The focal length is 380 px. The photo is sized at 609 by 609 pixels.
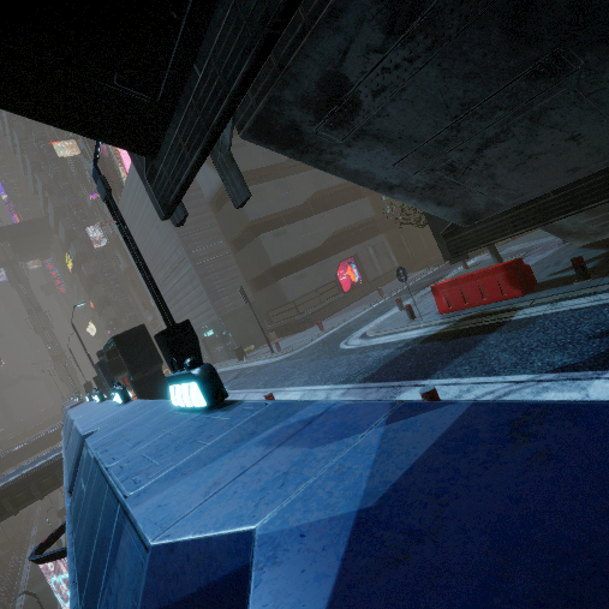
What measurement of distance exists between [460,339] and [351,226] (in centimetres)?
2140

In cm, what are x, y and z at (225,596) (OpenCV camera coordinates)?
(-29, 104, 132)

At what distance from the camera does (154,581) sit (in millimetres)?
1491

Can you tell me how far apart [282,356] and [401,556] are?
17643mm

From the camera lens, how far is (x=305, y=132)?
6.35m

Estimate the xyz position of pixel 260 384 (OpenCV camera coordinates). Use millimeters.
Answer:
(-1698, 3038, 14242)

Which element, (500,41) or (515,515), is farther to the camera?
(500,41)

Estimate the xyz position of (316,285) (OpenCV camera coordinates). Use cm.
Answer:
(72, -121, 2515)

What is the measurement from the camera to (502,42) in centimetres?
486

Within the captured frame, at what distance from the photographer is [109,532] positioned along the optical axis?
2.36 meters

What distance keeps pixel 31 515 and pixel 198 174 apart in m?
64.7

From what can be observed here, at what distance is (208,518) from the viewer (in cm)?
156

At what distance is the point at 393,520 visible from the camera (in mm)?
1081

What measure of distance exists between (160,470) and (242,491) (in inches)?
43.9

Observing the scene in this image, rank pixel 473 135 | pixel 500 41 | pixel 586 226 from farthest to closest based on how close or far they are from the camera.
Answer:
pixel 586 226 → pixel 473 135 → pixel 500 41

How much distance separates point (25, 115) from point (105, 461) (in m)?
4.35

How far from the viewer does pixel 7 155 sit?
68.7 m

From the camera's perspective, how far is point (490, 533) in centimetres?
90

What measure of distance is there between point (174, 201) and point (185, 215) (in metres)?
0.37

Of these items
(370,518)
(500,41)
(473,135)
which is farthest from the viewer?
(473,135)

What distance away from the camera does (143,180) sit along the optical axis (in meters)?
6.20

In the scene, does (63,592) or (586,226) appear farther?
(63,592)

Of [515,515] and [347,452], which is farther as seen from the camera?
[347,452]
